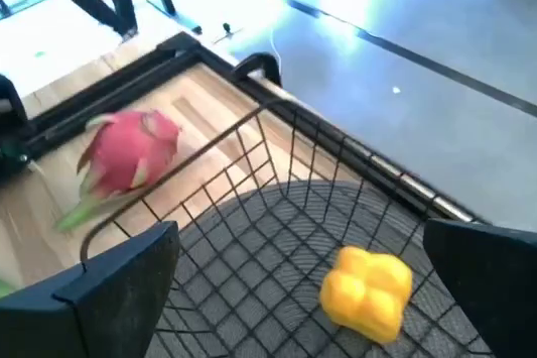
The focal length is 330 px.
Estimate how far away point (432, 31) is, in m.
1.919
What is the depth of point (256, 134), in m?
0.465
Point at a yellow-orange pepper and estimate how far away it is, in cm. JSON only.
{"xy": [366, 287], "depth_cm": 25.3}
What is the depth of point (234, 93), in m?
0.522
